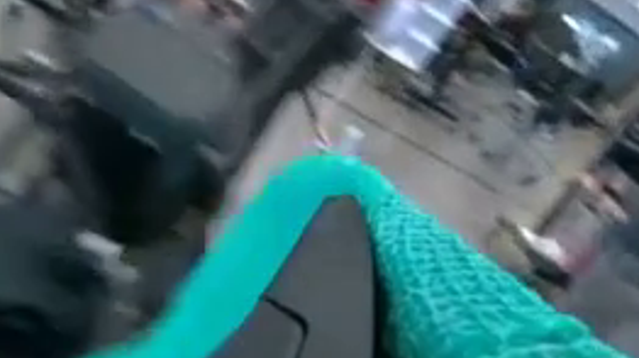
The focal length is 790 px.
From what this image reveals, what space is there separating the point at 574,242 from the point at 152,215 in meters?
4.114

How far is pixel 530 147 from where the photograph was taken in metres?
4.963

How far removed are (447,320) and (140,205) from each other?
0.236 metres

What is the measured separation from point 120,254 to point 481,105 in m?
4.938

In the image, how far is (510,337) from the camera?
68 millimetres

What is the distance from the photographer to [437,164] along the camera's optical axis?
469.1cm

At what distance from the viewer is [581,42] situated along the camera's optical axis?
4800mm

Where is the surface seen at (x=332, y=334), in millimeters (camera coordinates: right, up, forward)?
(1, -13, 68)

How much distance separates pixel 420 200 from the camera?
4016mm

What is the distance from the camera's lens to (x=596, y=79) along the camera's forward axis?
15.711 ft

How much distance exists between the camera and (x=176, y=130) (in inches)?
10.72

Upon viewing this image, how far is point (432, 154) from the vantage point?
474.7 cm

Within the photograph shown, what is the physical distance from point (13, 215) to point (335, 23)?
32.1cm

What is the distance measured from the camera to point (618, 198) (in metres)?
3.688

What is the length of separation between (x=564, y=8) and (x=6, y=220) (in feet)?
16.403

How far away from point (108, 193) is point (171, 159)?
0.029 m

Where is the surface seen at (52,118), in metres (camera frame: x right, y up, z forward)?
(-0.096, 0.022, 0.279)

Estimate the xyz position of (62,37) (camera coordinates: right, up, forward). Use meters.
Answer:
(-1.051, 0.576, 3.125)

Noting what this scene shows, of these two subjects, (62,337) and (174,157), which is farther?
(174,157)
